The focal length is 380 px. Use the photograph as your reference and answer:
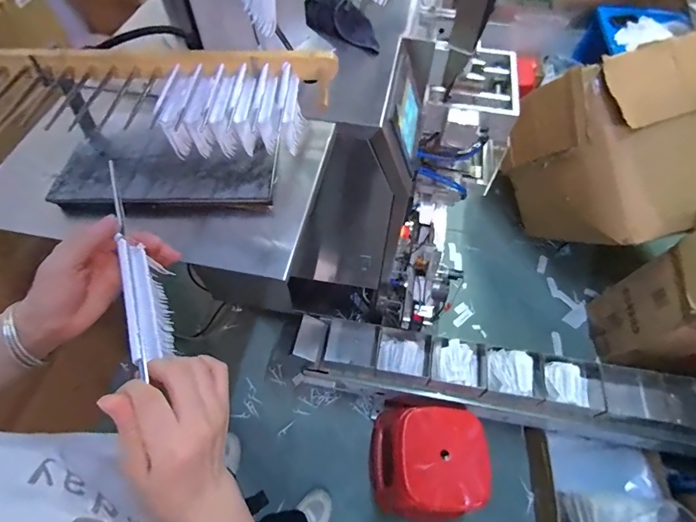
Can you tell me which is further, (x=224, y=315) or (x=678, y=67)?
(x=224, y=315)

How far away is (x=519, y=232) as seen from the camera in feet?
5.522

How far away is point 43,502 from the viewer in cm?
23.5

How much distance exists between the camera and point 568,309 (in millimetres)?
1519

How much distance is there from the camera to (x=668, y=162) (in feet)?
3.622

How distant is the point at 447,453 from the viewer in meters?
0.976

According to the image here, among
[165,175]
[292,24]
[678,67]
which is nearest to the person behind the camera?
[165,175]

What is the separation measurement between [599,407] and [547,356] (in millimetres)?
171

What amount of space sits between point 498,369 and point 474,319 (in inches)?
17.35

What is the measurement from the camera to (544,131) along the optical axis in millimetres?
1292

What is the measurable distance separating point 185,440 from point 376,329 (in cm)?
94.4

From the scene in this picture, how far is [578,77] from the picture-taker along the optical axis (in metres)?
1.145

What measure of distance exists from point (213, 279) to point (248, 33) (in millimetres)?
986

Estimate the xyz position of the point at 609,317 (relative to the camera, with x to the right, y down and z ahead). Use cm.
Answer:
(93.4, 20.3, 134.2)

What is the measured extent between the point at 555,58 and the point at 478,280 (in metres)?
1.383

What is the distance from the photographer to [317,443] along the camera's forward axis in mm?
1234

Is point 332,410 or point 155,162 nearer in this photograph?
point 155,162

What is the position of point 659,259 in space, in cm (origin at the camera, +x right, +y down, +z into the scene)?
(98.0, -0.5, 118.0)

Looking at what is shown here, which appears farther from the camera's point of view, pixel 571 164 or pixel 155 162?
pixel 571 164

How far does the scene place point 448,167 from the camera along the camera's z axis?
118.2cm

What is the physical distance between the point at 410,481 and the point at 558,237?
1142 mm

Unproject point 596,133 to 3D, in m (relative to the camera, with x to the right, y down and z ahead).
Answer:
(0.747, -0.382, 1.128)

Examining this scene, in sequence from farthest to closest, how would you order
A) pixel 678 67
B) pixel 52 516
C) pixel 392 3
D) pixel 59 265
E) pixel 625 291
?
pixel 625 291
pixel 678 67
pixel 392 3
pixel 59 265
pixel 52 516
